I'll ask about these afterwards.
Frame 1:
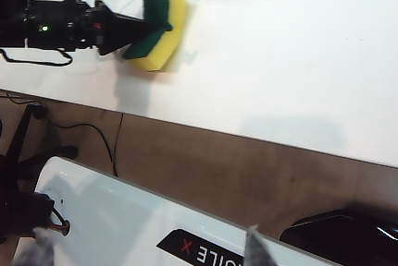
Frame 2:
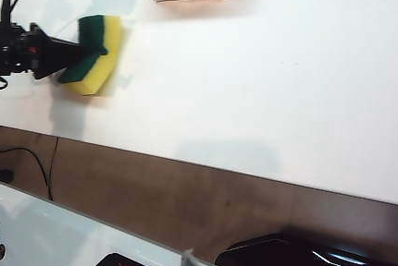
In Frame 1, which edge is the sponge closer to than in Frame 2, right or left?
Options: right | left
right
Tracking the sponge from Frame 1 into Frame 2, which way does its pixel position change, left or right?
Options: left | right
left
